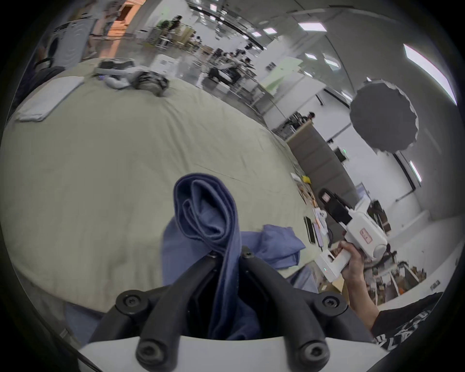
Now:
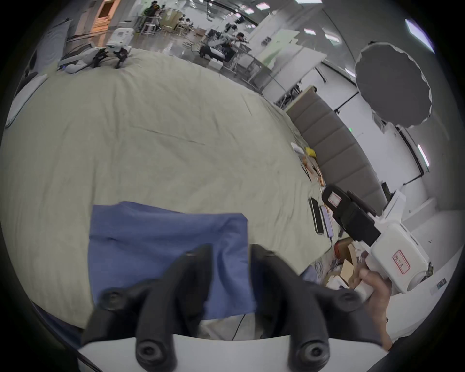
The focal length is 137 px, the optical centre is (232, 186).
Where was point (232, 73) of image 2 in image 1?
[237, 97]
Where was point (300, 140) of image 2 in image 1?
[298, 169]
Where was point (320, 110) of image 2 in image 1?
[316, 143]
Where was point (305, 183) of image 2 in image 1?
[301, 205]
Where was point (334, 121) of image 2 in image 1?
[327, 154]
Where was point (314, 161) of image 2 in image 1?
[309, 186]
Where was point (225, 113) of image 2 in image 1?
[247, 152]
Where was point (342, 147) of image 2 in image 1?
[333, 175]
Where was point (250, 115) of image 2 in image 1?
[262, 152]
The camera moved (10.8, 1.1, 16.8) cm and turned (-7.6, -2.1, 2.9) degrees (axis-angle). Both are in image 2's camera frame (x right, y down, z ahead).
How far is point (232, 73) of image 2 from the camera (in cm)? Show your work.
In image 1: (237, 97)
Lens distortion: too large to triangulate
Depth by eye ~ 277.8 cm
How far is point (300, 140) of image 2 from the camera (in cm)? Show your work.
In image 1: (298, 169)
Lens distortion: too large to triangulate
Depth by eye ~ 85.8 cm
